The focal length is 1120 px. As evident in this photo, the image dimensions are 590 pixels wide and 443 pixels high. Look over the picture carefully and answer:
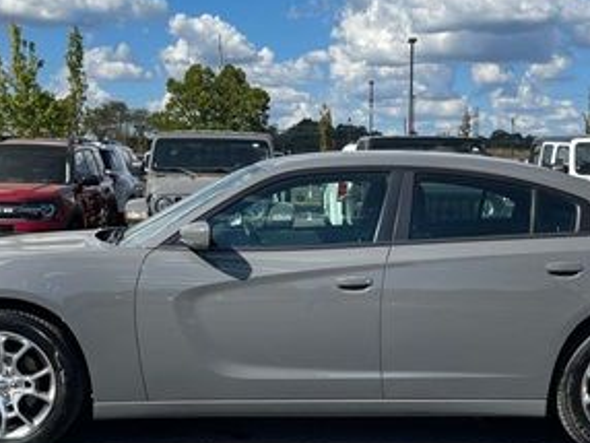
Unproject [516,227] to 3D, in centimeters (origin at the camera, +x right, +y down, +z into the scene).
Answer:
(115, 3, 583)

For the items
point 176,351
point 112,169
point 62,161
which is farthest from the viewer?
point 112,169

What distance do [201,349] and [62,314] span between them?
28.2 inches

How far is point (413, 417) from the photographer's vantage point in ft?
19.2

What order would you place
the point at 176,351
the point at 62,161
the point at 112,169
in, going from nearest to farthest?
the point at 176,351 → the point at 62,161 → the point at 112,169

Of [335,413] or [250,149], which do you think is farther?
[250,149]

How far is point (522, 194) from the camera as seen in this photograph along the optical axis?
5859 mm

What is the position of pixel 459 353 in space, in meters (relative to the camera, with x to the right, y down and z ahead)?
(0.83, 0.67, 5.63)

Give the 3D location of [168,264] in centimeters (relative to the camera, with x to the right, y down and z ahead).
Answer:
(-64, 22, 567)

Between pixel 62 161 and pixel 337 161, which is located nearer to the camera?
pixel 337 161

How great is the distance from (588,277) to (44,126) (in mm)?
34004

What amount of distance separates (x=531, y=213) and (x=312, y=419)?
1758 millimetres

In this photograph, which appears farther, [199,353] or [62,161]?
[62,161]

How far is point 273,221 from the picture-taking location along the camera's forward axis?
578cm

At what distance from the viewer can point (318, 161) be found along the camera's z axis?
19.4 ft

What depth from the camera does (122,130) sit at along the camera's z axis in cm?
5778

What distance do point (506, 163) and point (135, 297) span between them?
2.09 metres

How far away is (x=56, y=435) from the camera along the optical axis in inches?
223

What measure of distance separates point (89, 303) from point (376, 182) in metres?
1.59

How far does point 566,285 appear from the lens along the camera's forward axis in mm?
5649

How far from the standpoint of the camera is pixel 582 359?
5.66 meters

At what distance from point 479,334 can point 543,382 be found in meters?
0.42

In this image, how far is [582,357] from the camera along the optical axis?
18.6 feet
